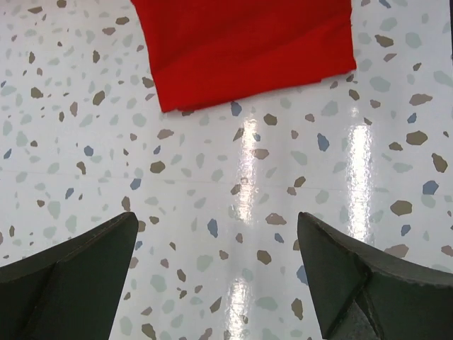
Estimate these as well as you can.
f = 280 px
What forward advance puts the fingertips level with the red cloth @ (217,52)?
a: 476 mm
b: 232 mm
b
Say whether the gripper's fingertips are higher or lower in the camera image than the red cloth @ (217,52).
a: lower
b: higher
a
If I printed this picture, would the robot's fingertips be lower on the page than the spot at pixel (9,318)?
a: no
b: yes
a
